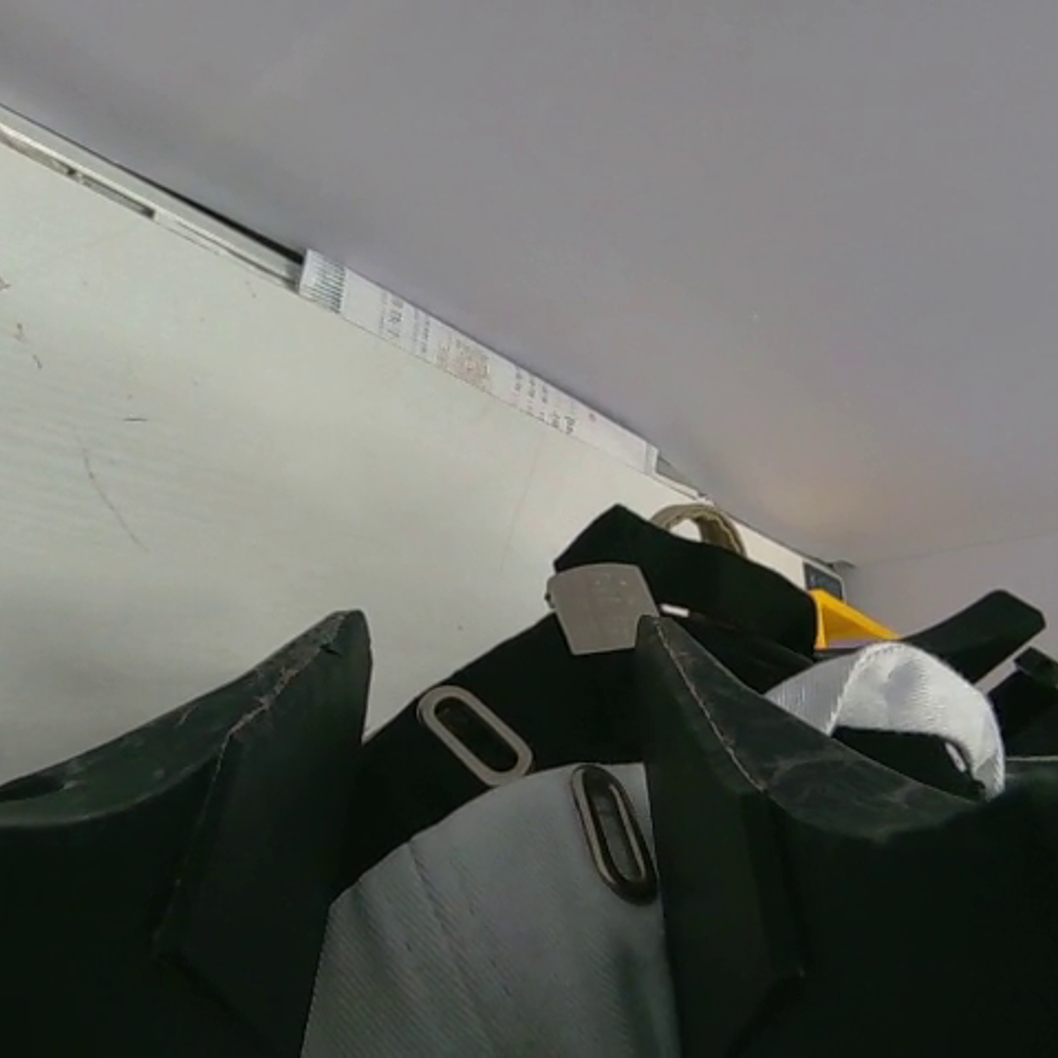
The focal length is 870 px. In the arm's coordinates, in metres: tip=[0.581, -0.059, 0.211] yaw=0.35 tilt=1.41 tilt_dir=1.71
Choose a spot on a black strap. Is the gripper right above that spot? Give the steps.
Black strap: pixel (505, 710)
Where the gripper would land: (483, 638)
Gap right in the image: about 0.000 m
Gap up in the image: about -0.013 m
Image right, in the arm's axes = (cos(yaw), sin(yaw)) = (cos(0.35), sin(0.35)) = (0.939, 0.343)
Image up, in the arm's axes = (-sin(yaw), cos(yaw)) = (-0.343, 0.939)
Move = gap right * image right + gap up * image up = 0.000 * (0.939, 0.343) + (-0.013) * (-0.343, 0.939) = (0.004, -0.012) m
Target = tip + move = (0.581, -0.059) + (0.004, -0.012) = (0.585, -0.071) m
Length of the move = sqrt(0.004^2 + (-0.012)^2) = 0.013 m
Lined up (within 0.02 m)? 0.013 < 0.02, so yes
